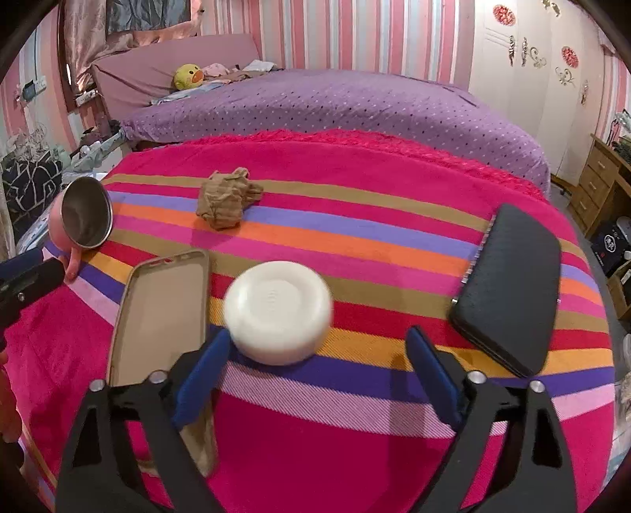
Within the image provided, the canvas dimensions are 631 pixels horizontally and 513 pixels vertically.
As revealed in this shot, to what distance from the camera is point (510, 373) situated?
97 mm

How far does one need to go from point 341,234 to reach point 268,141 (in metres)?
0.172

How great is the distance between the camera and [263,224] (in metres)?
0.183

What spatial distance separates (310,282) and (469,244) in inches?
5.15

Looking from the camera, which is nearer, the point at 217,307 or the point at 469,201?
the point at 217,307

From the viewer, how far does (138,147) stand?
38.33 inches

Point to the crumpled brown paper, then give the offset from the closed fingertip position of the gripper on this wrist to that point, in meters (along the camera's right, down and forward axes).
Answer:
(226, 197), offset (-0.065, -0.081, 0.034)

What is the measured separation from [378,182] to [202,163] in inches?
7.82

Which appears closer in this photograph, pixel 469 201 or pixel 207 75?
pixel 469 201

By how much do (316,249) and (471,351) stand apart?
0.392 ft

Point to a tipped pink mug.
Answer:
[80,215]

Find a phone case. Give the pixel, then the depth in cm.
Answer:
(161, 311), 13.3 cm

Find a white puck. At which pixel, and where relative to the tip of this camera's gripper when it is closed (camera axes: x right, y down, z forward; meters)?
[278,311], offset (-0.019, -0.012, -0.019)

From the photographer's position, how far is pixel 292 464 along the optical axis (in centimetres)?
8.0

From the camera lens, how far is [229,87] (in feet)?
3.530

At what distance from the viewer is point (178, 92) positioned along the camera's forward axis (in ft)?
3.671

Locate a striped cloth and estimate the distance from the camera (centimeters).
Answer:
[315,414], 9.7 centimeters

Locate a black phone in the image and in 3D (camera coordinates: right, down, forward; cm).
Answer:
(510,292), at (12.5, 2.1, 11.8)

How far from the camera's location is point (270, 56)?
2.011m

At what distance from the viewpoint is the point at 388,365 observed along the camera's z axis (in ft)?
0.370

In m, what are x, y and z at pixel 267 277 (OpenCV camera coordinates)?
(-0.025, 0.009, 0.124)

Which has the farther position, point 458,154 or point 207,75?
point 207,75

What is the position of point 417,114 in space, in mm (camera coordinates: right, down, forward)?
(322, -459, 623)
